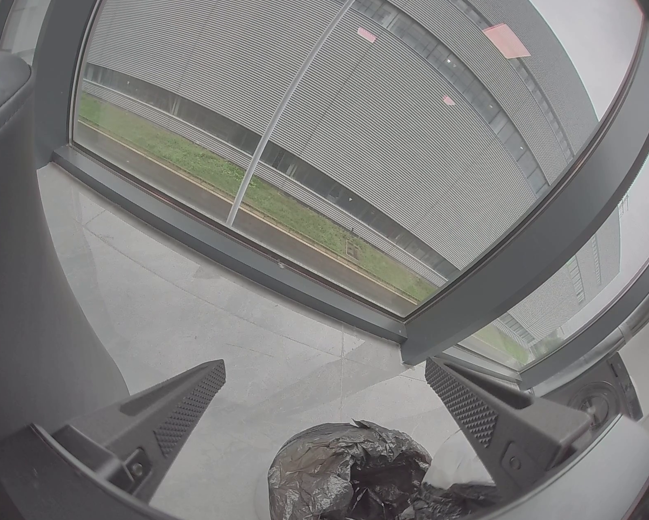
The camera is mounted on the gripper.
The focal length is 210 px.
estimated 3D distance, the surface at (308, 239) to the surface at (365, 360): 0.404 m
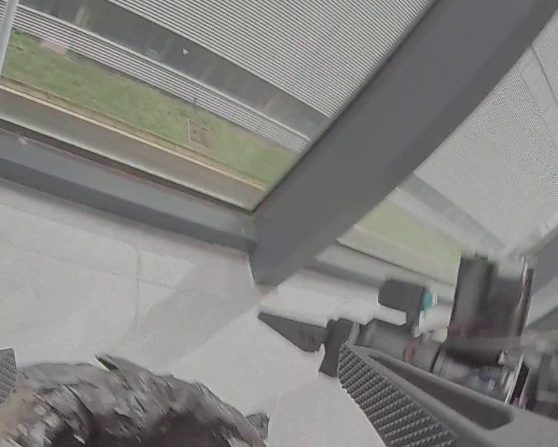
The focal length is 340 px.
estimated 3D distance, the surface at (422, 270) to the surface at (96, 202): 1.162 m
